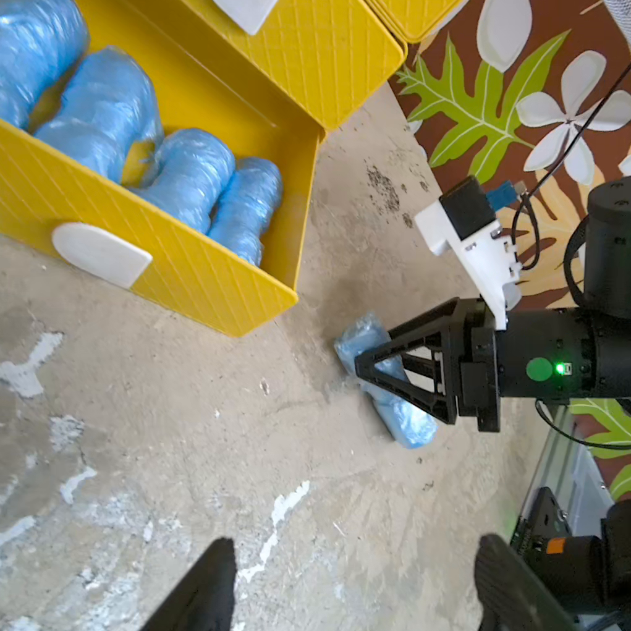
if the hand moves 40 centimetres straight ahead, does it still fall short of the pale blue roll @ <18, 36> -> no
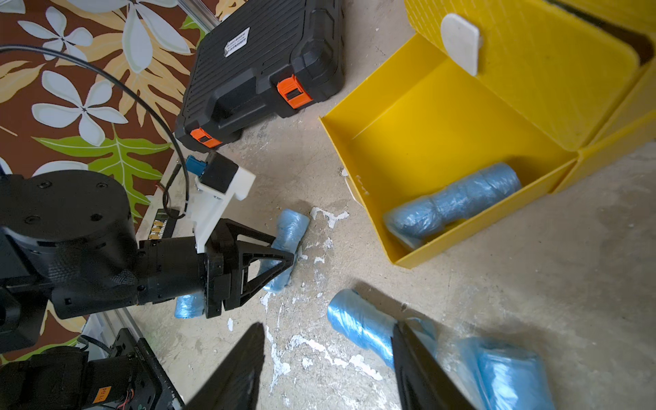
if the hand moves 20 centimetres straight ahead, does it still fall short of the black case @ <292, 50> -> yes
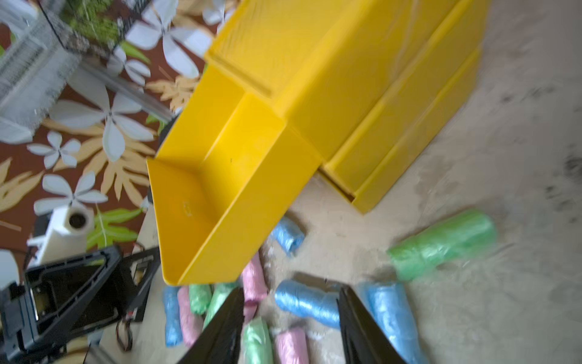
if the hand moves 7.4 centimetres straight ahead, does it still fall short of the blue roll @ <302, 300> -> yes
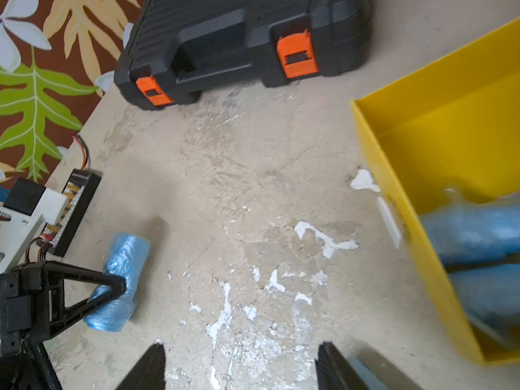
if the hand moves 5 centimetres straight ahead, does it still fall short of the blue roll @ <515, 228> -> yes
